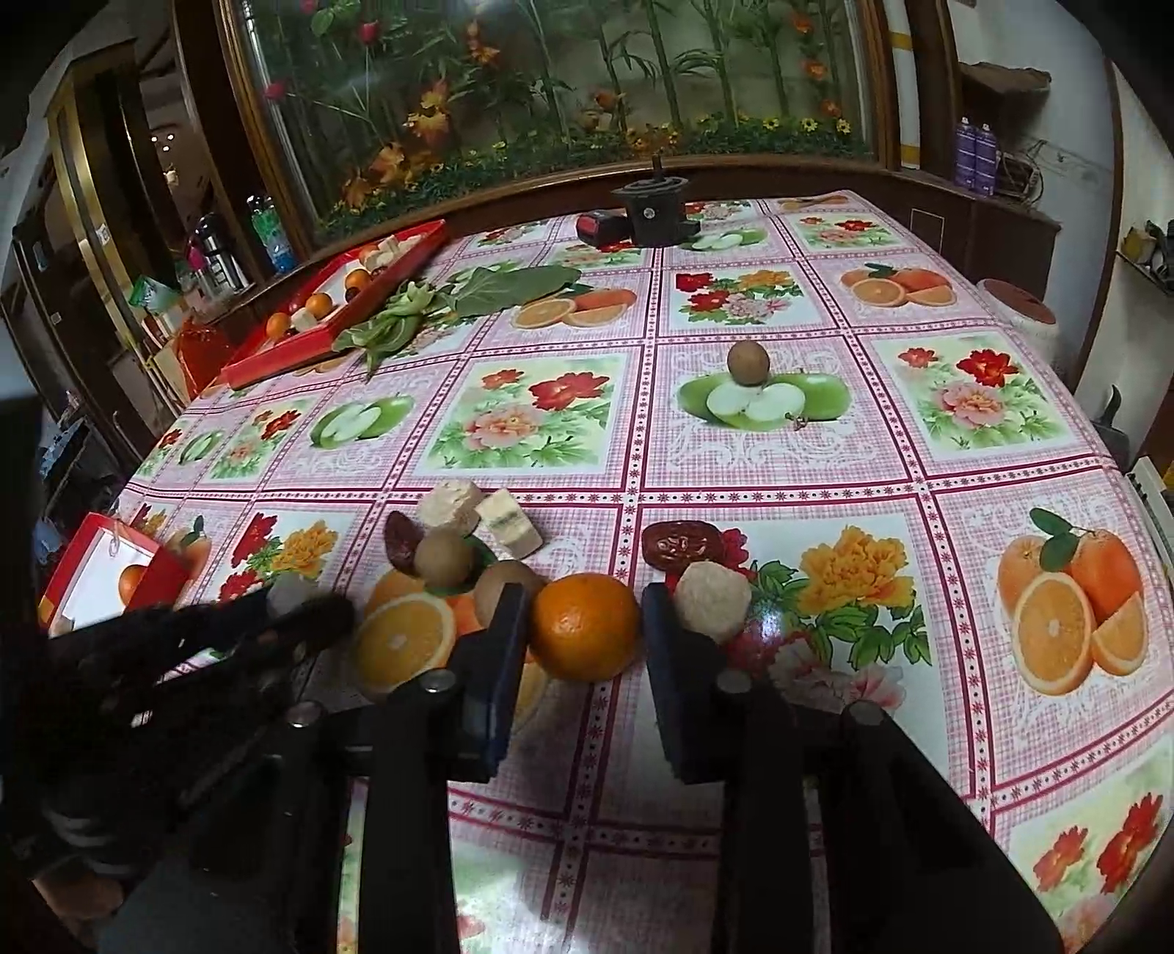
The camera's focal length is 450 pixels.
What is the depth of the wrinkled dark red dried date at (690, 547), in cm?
13.9
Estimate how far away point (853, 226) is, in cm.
30.1
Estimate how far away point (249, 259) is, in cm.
105.5
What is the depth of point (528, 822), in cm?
9.6
